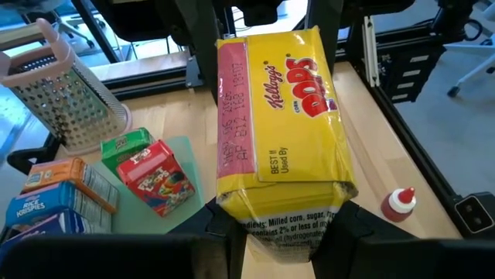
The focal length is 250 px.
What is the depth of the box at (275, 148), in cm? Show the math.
True size ≈ 3.8 cm
Edges: (218, 157), (346, 139)
Apparent size = sqrt((346 - 218)^2 + (157 - 139)^2) = 129 px
Distance from the camera = focal length * true size / apparent size = 250 * 3.8 / 129 = 7.4 cm
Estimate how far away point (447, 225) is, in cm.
37.7
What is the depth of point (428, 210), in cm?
39.3
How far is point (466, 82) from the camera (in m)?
1.662
